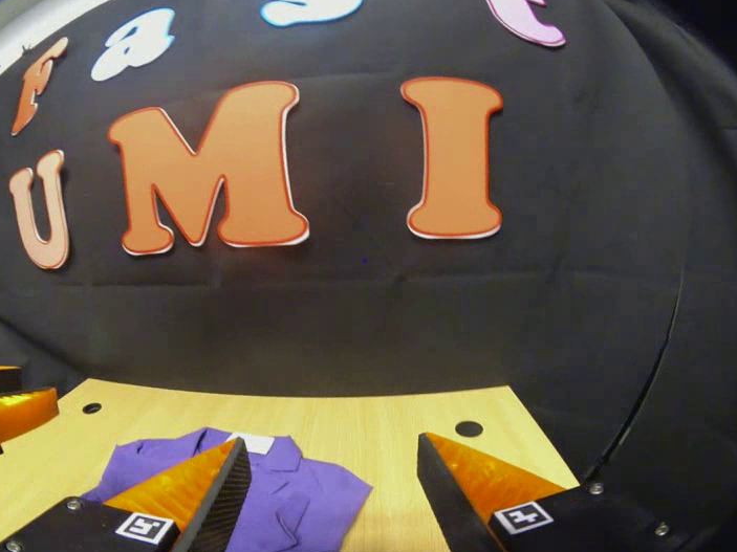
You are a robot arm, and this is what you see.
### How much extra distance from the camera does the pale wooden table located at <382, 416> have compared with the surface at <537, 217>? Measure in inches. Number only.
3.5

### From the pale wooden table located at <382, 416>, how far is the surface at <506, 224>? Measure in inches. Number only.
18.6

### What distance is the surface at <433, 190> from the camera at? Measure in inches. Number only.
20.2

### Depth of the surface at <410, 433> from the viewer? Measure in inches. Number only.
22.4

